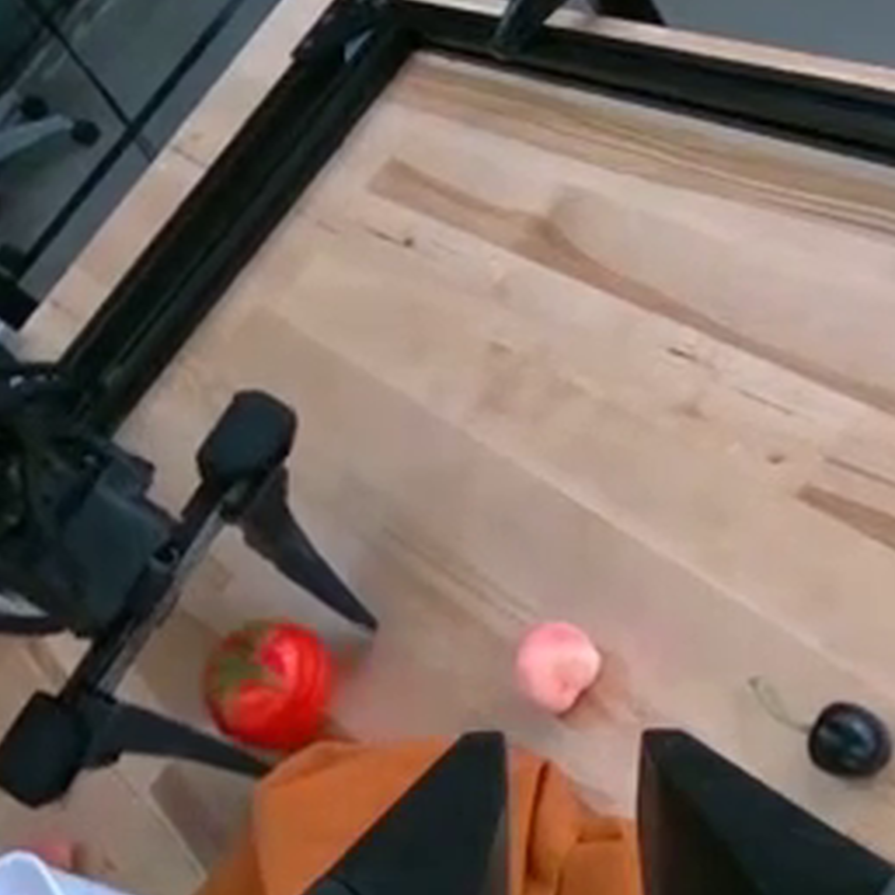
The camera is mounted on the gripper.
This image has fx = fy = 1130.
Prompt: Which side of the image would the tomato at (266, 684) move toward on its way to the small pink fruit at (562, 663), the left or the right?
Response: right

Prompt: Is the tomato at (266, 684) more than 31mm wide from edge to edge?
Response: Yes

